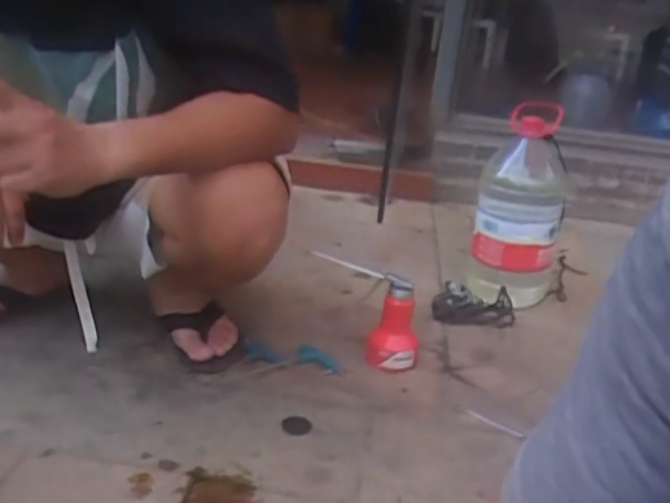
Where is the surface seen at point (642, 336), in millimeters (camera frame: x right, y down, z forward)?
(113, 31, 270)

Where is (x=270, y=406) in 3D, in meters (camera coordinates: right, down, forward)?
(-0.086, 0.205, 0.967)

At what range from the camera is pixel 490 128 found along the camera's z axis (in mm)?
1940

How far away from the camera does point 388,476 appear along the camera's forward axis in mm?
863

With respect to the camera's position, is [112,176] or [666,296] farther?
[112,176]

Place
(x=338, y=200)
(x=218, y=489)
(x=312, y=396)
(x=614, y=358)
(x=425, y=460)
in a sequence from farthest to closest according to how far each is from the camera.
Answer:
(x=338, y=200)
(x=312, y=396)
(x=425, y=460)
(x=218, y=489)
(x=614, y=358)

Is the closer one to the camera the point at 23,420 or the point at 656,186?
the point at 23,420

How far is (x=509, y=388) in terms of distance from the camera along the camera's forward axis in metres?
1.07

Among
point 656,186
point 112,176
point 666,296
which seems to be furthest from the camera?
point 656,186

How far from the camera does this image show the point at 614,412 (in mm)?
286

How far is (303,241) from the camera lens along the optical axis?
1.35 meters

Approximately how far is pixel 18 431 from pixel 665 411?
31.01 inches

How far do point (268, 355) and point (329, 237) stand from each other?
46.8 cm

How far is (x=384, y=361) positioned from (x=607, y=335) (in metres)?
0.79

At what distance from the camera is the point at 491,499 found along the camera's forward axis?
85.4 centimetres

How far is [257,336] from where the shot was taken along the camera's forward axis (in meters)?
1.09

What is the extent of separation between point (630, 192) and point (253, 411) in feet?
4.16

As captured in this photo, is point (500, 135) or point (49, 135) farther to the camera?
point (500, 135)

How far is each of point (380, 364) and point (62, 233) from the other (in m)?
0.48

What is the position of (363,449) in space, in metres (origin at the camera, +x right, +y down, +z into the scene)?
(0.036, 0.249, 0.920)

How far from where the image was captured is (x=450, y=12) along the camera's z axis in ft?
6.41

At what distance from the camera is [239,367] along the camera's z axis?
1.02 meters

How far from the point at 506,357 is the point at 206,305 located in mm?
469
